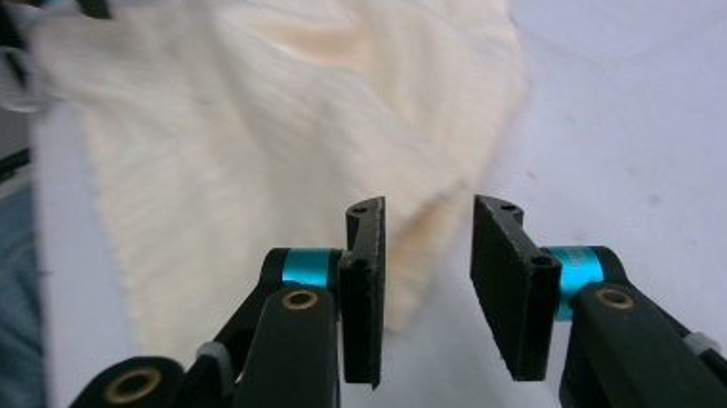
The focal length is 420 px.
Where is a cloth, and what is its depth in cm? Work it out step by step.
Location: (279, 105)
Opposite edges: (97, 190), (503, 130)
Size in pixels = √((503 - 97)² + (190 - 130)²) = 410 px
True size ≈ 20.0 cm
Depth = focal length · true size / size in pixels = 420 · 20.0 / 410 = 20.5 cm
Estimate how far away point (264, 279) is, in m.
0.079
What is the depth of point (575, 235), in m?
0.148
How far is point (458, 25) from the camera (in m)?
0.227
